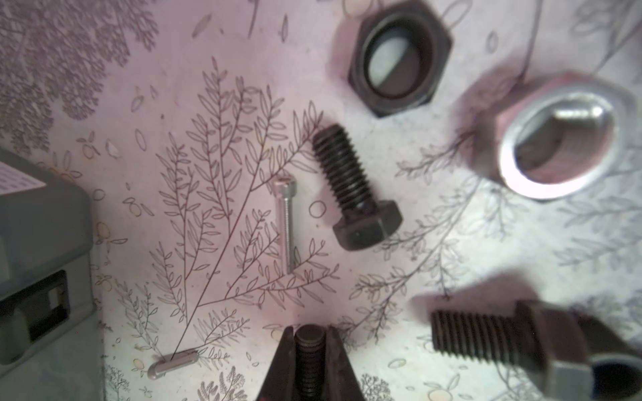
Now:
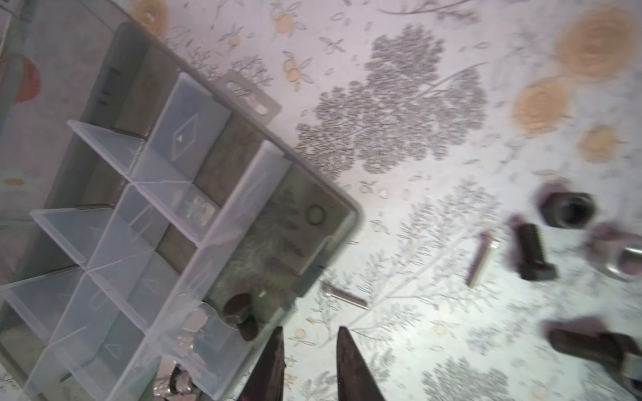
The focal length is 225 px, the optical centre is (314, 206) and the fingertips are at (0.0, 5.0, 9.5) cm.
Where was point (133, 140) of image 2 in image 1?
out of view
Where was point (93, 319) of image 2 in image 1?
out of view
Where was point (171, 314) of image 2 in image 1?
out of view
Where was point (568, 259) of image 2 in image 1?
[434, 178]
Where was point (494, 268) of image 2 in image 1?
[315, 229]
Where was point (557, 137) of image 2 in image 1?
out of view
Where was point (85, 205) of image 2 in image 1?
out of view
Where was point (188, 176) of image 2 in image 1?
out of view
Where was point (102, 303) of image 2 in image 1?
out of view
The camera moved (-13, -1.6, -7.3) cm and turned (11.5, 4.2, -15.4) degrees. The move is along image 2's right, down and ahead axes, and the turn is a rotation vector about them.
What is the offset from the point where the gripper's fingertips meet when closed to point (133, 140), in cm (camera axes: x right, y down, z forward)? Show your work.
Match in image 1: out of view, so can't triangulate
Depth ≈ 18.6 cm
Right of the camera ≈ -14.9 cm
Down from the camera ≈ -5.2 cm
From the fingertips = (right, down, depth) - fingertips = (-14.9, -5.2, 18.6) - (0.0, 5.0, 9.5) = (-14.9, -10.2, 9.1) cm
Between the fingers? no
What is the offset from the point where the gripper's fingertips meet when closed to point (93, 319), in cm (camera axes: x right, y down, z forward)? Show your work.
Match in image 1: out of view, so can't triangulate
Depth ≈ 18.9 cm
Right of the camera ≈ -18.6 cm
Down from the camera ≈ 8.9 cm
From the fingertips = (right, down, depth) - fingertips = (-18.6, 8.9, 18.9) - (0.0, 5.0, 9.5) = (-18.6, 3.9, 9.4) cm
Between the fingers? no
